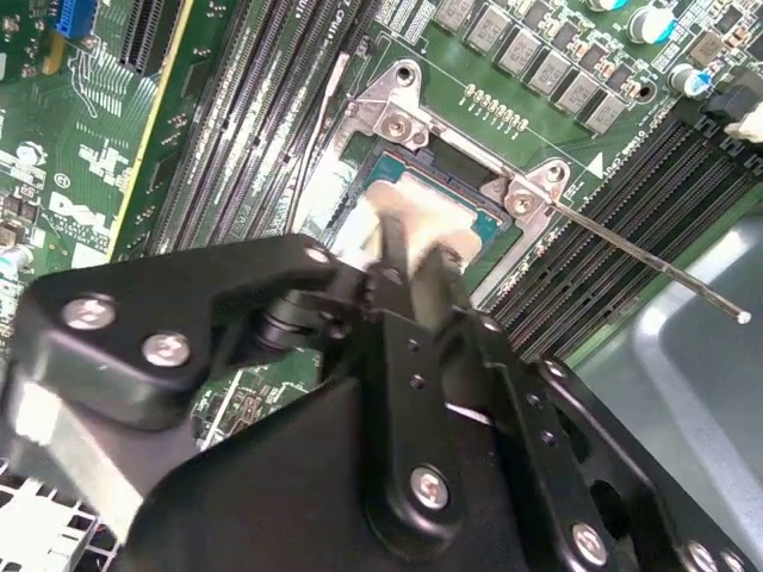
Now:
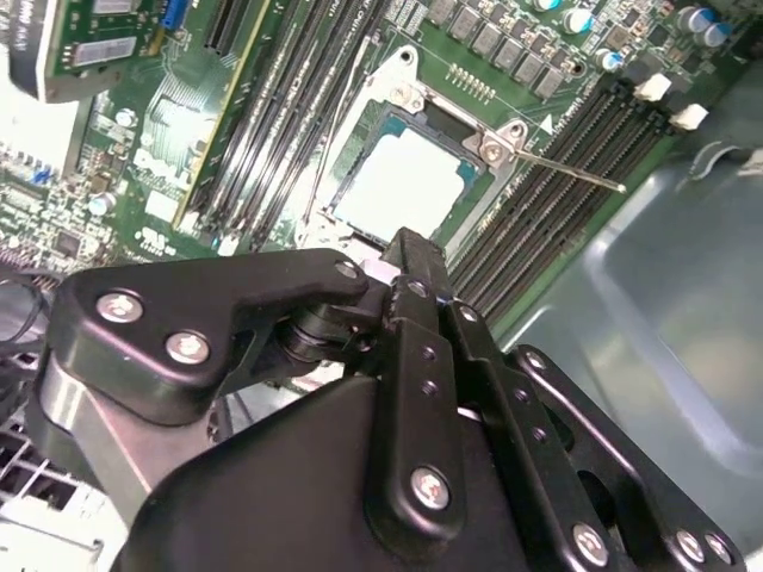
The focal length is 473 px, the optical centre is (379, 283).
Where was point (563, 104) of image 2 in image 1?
[620, 139]
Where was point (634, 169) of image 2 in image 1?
[713, 225]
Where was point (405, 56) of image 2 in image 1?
[404, 73]
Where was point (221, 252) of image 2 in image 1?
hidden
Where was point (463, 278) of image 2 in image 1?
hidden
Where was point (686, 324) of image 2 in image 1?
out of view
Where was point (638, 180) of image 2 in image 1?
[715, 235]
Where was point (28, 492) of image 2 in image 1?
out of view
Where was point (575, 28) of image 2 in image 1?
[648, 36]
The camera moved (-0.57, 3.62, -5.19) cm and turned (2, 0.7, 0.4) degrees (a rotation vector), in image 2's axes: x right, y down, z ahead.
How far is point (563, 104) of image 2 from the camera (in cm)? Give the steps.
Same point in image 1: (620, 139)
Lens distortion: small
Without the rotation = (620, 139) rotated by (-2, -0.7, -0.4) degrees = (609, 156)
Parallax in y = 156 - 104 = 52 px
Pixels from centre = 156 - 283 = -127 px
Depth = (focal length × move down - pixels from centre × move ahead) / parallax = (473 × 3.62 - (-127) × (-5.19)) / 52 = (1712.26 - 659.13) / 52 = 1053.13 / 52 = 20.3 cm
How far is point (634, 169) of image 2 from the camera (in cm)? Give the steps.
Same point in image 1: (713, 225)
Lens distortion: small
Without the rotation = (713, 225) rotated by (-2, -0.7, -0.4) degrees = (703, 240)
Parallax in y = 240 - 169 = 71 px
Pixels from centre = 240 - 283 = -43 px
Depth = (focal length × move down - pixels from centre × move ahead) / parallax = (473 × 3.62 - (-43) × (-5.19)) / 71 = (1712.26 - 223.17) / 71 = 1489.09 / 71 = 21.0 cm
